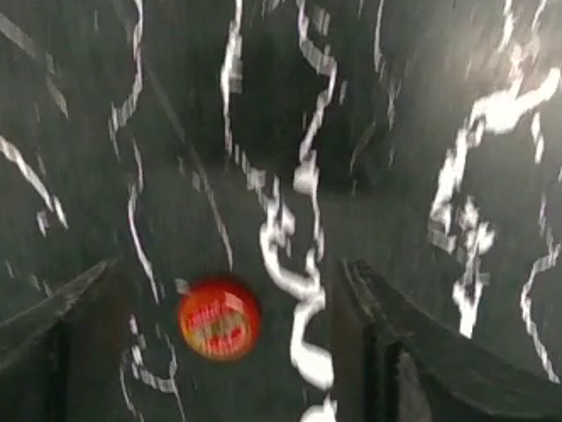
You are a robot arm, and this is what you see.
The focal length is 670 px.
Q1. Say how far the tool tip is from the small round red cap. Give it in metres.
A1. That's about 0.066 metres.

